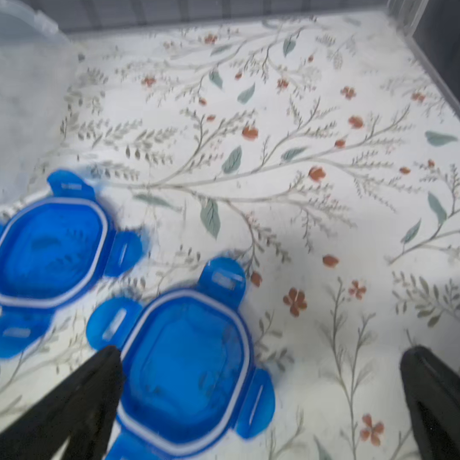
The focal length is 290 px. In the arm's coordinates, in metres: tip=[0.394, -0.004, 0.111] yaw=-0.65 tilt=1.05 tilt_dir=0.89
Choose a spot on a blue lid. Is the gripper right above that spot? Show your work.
Blue lid: pixel (195, 387)
Spot straight below the gripper: (261, 381)
Error right in the image ≈ -0.040 m
Error up in the image ≈ -0.004 m
Image right, in the arm's axes = (cos(yaw), sin(yaw)) = (cos(-0.65), sin(-0.65)) = (0.796, -0.605)
Image up, in the arm's axes = (-sin(yaw), cos(yaw)) = (0.605, 0.796)
Move = error right × image right + error up × image up = -0.040 × (0.796, -0.605) + (-0.004) × (0.605, 0.796) = (-0.034, 0.021) m
Target = tip + move = (0.394, -0.004) + (-0.034, 0.021) = (0.360, 0.017) m
Distance to move = √((-0.034)² + 0.021²) = 0.040 m
Lined up (within 0.02 m)? 0.040 ≥ 0.02, so no
